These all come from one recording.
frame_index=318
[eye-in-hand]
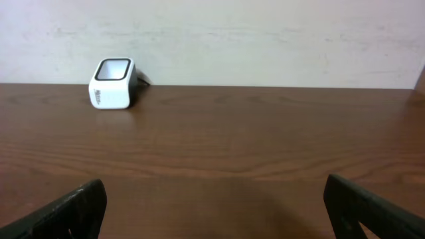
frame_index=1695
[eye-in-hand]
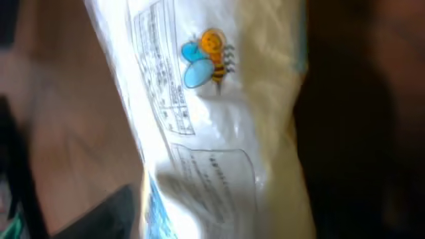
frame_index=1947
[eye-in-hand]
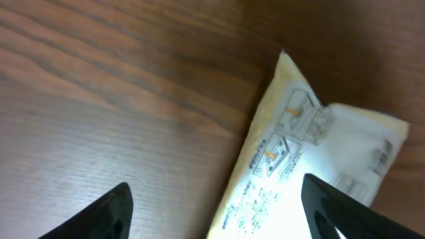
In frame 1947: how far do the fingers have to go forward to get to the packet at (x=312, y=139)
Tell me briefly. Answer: Around 7.9 centimeters forward.
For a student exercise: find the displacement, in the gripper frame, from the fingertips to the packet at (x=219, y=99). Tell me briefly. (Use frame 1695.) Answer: 0.3 centimeters to the right, 4.9 centimeters up and 1.1 centimeters back, relative to the hand.
